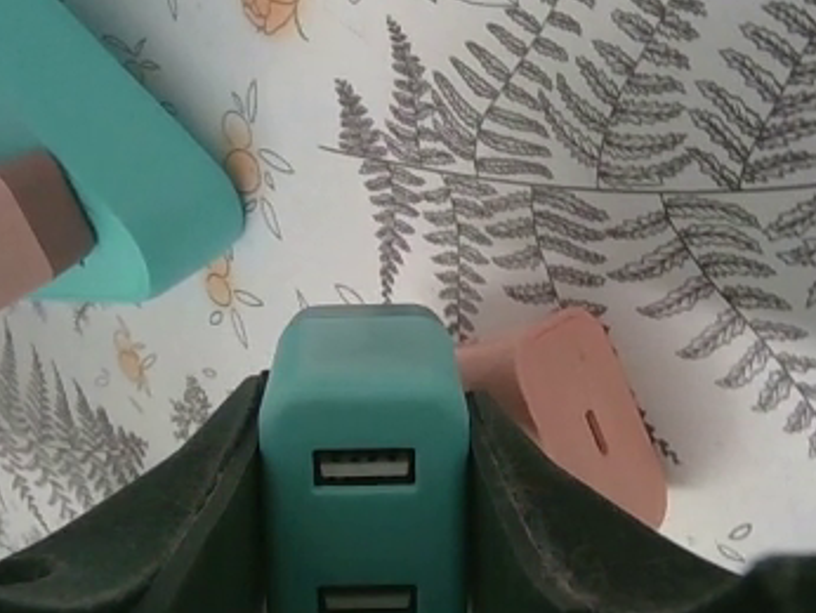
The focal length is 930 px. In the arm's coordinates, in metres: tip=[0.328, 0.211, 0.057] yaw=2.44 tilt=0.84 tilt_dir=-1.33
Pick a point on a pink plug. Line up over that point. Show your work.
Pink plug: pixel (557, 380)
Going straight down, the gripper lands at: (524, 315)
Gap right in the picture: about 0.020 m
Gap up in the picture: about 0.003 m
Picture right, in the arm's axes = (cos(yaw), sin(yaw)) = (cos(2.44), sin(2.44)) = (-0.764, 0.645)
Picture up, in the arm's axes = (-sin(yaw), cos(yaw)) = (-0.645, -0.764)
Move = gap right * picture right + gap up * picture up = 0.020 * (-0.764, 0.645) + 0.003 * (-0.645, -0.764) = (-0.017, 0.011) m
Goal = tip + move = (0.328, 0.211) + (-0.017, 0.011) = (0.311, 0.222) m
Distance to move = sqrt((-0.017)^2 + 0.011^2) = 0.02025 m
Lined up before the move (within 0.02 m)? 0.02025 >= 0.02, so no
